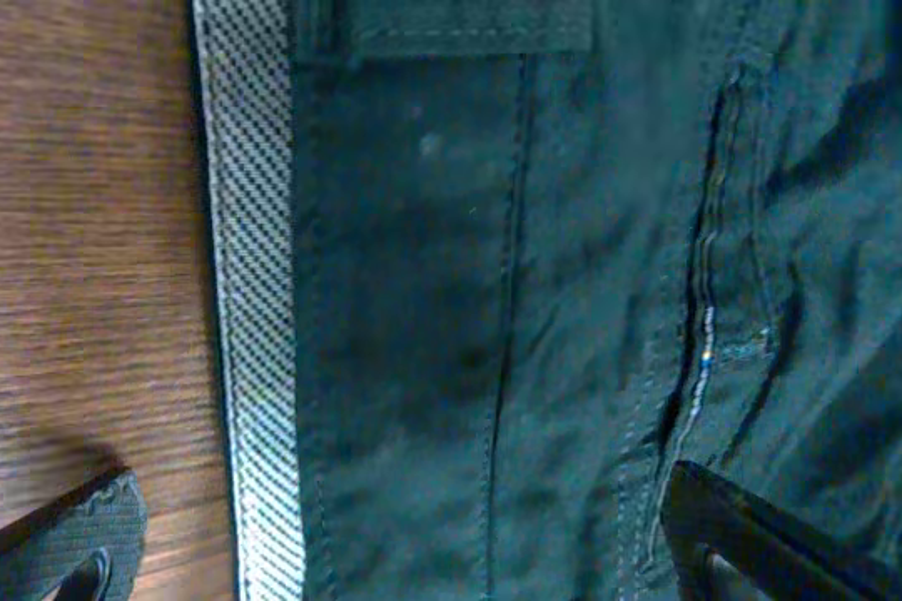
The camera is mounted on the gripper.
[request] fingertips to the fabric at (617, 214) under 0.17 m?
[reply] Yes.
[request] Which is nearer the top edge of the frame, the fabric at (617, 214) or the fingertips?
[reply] The fabric at (617, 214).
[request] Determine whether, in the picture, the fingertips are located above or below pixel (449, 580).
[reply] Above.
